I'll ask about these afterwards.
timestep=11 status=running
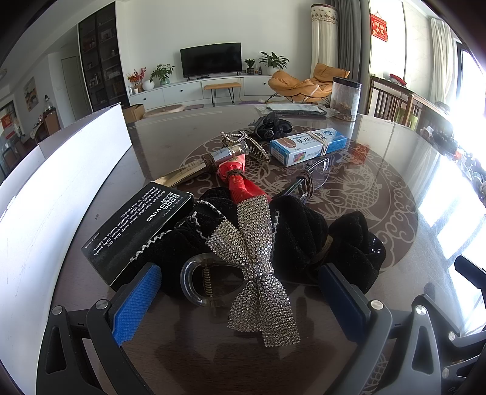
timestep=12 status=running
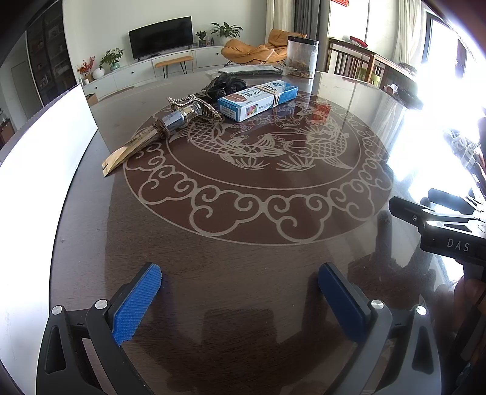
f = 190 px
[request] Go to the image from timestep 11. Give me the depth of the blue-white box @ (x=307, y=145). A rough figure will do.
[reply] approximately 217 millimetres
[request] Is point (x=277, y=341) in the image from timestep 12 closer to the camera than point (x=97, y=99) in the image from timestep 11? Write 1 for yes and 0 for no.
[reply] 1
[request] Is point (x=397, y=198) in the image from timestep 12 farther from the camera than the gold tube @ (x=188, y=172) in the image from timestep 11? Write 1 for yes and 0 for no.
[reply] 0
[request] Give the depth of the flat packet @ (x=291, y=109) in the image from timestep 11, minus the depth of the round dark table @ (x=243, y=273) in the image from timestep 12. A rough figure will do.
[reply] 271 millimetres
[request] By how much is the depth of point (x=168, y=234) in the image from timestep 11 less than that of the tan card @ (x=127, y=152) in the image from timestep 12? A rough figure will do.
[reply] 54 millimetres
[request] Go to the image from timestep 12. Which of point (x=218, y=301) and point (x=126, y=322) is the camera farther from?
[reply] point (x=218, y=301)
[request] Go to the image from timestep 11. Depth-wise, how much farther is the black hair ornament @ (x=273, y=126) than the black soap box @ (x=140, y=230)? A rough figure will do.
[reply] approximately 141 millimetres
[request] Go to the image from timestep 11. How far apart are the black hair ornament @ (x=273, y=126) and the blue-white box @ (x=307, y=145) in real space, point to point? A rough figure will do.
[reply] approximately 84 millimetres
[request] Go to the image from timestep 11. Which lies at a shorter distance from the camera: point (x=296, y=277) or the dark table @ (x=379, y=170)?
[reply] point (x=296, y=277)
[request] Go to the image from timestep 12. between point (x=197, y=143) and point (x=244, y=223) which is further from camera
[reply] point (x=197, y=143)
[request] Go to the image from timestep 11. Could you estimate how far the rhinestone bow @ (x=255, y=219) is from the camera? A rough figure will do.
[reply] approximately 103 millimetres
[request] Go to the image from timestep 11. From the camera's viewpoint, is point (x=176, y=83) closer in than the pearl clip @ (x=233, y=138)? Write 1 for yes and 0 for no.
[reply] 0
